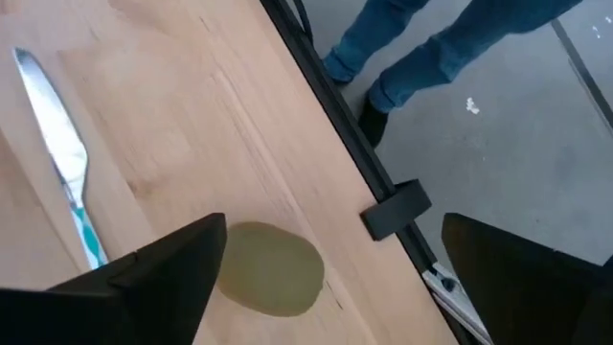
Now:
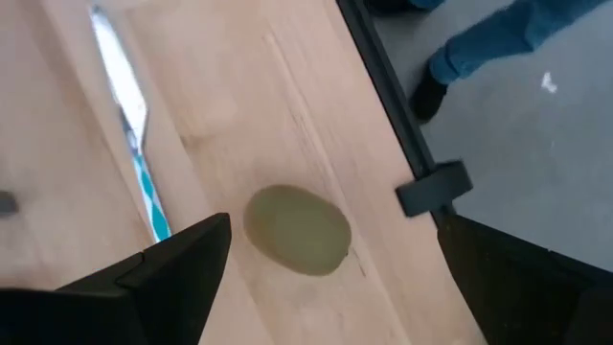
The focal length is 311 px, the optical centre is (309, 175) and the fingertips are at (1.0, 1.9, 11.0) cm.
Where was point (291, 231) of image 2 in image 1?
[262, 271]
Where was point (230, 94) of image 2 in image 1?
[182, 133]
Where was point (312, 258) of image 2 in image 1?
[287, 297]
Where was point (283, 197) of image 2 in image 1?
[250, 236]
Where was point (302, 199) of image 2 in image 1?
[270, 235]
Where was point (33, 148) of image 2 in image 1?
out of view
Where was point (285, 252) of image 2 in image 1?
[259, 295]
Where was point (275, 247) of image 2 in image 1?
[247, 293]
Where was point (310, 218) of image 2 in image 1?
[281, 253]
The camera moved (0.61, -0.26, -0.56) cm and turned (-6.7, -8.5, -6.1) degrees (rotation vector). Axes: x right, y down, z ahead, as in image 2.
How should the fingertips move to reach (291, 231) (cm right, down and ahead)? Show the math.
Same point in image 1: (262, 271)
Lens distortion: small
Corrected for the turn = (262, 271) rotated by (6.7, 8.5, 6.1) degrees = (301, 229)
Parallax in x = 301 − 291 = 10 px
Pixels from centre = 301 − 309 = -8 px
Depth = (focal length × move right − pixels from centre × move ahead) ÷ parallax = (311 × 0.61 − (-8) × (-0.56)) ÷ 10 = (189.71 − 4.48) ÷ 10 = 185.23 ÷ 10 = 18.5 cm
Right of the camera = (x − centre x) × depth ÷ focal length = (291 − 309) × 18.5 ÷ 311 = -1.1 cm
Down from the camera = (y − centre y) × depth ÷ focal length = (231 − 175) × 18.5 ÷ 311 = 3.3 cm
From the fingertips = (right, down, depth) − fingertips = (-1.1, 3.3, 18.5) − (1.0, 1.9, 11.0) = (-2.1, 1.4, 7.5) cm
Is that point where the fingertips would close? no
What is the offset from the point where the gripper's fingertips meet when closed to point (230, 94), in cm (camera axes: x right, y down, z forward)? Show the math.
Same point in image 1: (182, 133)
Lens distortion: small
Corrected for the turn = (182, 133) rotated by (6.7, 8.5, 6.1) degrees = (238, 87)
Parallax in x = 238 − 230 = 8 px, too small to triangulate
Depth by eye ≈ 22.6 cm
Right of the camera = (x − centre x) × depth ÷ focal length = (230 − 309) × 22.6 ÷ 311 = -5.7 cm
Down from the camera = (y − centre y) × depth ÷ focal length = (94 − 175) × 22.6 ÷ 311 = -5.9 cm
From the fingertips = (right, down, depth) − fingertips = (-5.7, -5.9, 22.6) − (1.0, 1.9, 11.0) = (-6.7, -7.8, 11.6) cm
Is that point where the fingertips would close? no
